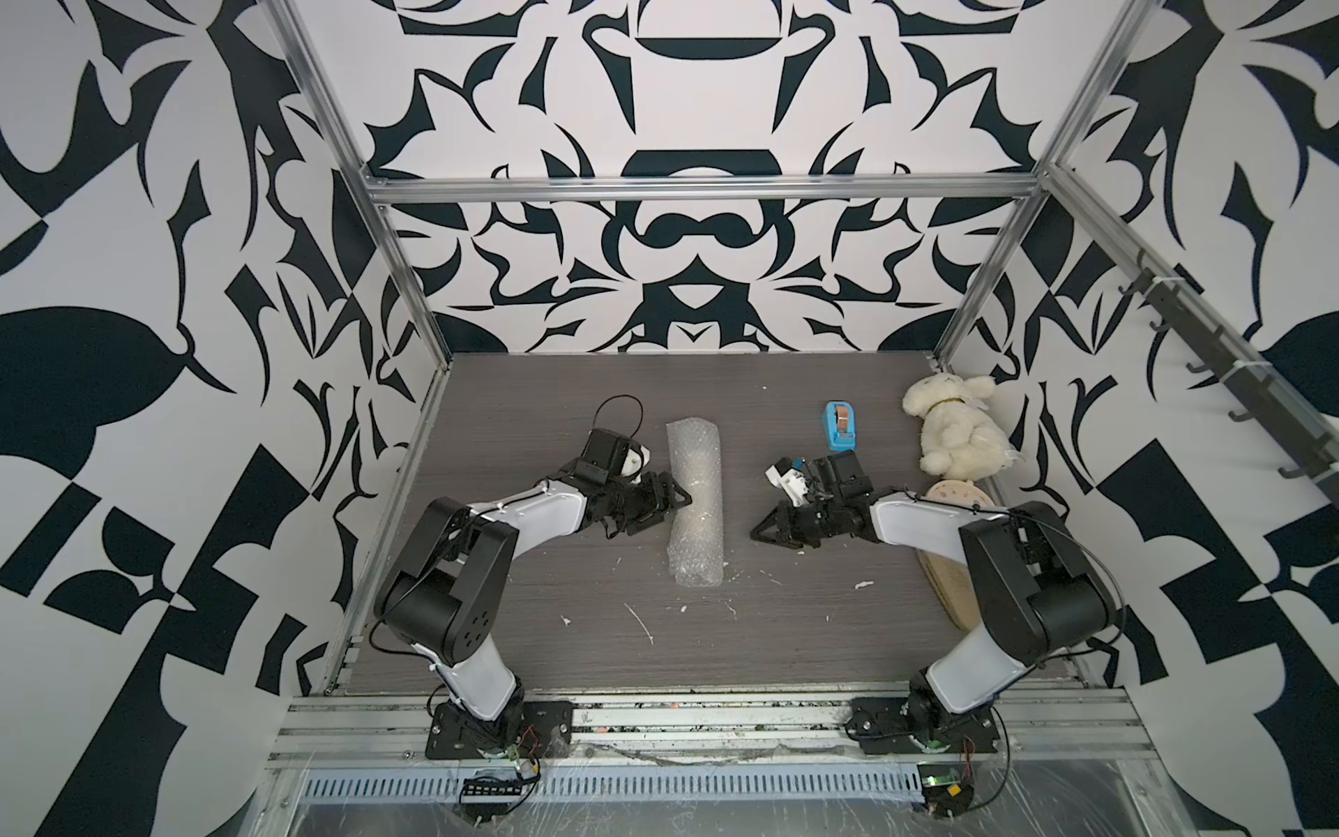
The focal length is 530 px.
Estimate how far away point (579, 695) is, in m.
0.795
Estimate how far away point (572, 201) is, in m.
0.986
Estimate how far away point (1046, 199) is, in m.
0.946
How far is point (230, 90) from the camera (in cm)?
67.6
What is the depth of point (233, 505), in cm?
66.4
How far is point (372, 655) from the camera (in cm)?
82.6
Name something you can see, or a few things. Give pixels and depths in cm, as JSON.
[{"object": "aluminium frame", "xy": [1003, 764], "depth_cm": 71.6}, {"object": "blue tape dispenser", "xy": [842, 432], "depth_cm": 105.8}, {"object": "white plush teddy bear", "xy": [962, 437], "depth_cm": 95.6}]
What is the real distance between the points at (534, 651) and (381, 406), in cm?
53.6
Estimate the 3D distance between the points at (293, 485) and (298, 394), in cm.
13.8
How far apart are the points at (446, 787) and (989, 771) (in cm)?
73.8
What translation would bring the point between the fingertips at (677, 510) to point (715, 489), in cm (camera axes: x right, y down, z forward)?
6.7, -3.3, 2.4
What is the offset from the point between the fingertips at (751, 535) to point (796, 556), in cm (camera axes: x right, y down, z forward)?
8.3, 4.2, 2.1
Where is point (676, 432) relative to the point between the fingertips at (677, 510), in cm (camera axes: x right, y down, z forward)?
0.0, -13.0, 9.2
